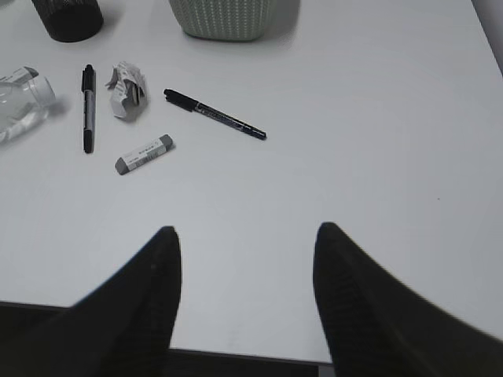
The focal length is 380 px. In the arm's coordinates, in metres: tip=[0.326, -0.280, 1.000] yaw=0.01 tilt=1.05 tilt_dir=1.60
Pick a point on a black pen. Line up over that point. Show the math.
Black pen: at (185, 102)
Where the gripper would land: (258, 372)
Offset right in the image: about -0.076 m
Offset up in the image: about 0.284 m
Image right, in the arm's axes = (cos(yaw), sin(yaw)) = (cos(0.01), sin(0.01)) = (1.000, 0.010)
Image up, in the arm's axes = (-sin(yaw), cos(yaw)) = (-0.010, 1.000)
Move = offset right * image right + offset up * image up = -0.076 * (1.000, 0.010) + 0.284 * (-0.010, 1.000) = (-0.079, 0.283) m
New position = tip + move = (0.326, -0.280) + (-0.079, 0.283) = (0.247, 0.003) m
Distance to move = sqrt((-0.079)^2 + 0.283^2) = 0.294 m
Lined up before the move (within 0.02 m)? 0.294 >= 0.02, so no
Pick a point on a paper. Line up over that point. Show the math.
Paper: at (128, 80)
Where the gripper would land: (258, 372)
Offset right in the image: about -0.134 m
Offset up in the image: about 0.285 m
Image right, in the arm's axes = (cos(yaw), sin(yaw)) = (cos(0.01), sin(0.01)) = (1.000, 0.010)
Image up, in the arm's axes = (-sin(yaw), cos(yaw)) = (-0.010, 1.000)
Move = offset right * image right + offset up * image up = -0.134 * (1.000, 0.010) + 0.285 * (-0.010, 1.000) = (-0.137, 0.284) m
New position = tip + move = (0.326, -0.280) + (-0.137, 0.284) = (0.189, 0.004) m
Distance to move = sqrt((-0.137)^2 + 0.284^2) = 0.315 m
Lined up before the move (within 0.02 m)? 0.315 >= 0.02, so no
